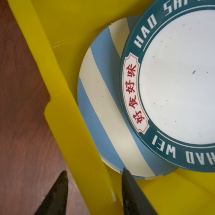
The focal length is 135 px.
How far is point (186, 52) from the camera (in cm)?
16.2
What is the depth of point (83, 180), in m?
0.082
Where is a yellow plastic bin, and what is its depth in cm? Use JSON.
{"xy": [47, 62], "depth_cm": 8.1}
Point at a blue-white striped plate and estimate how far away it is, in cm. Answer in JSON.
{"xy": [104, 108], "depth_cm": 16.6}
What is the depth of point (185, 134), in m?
0.167
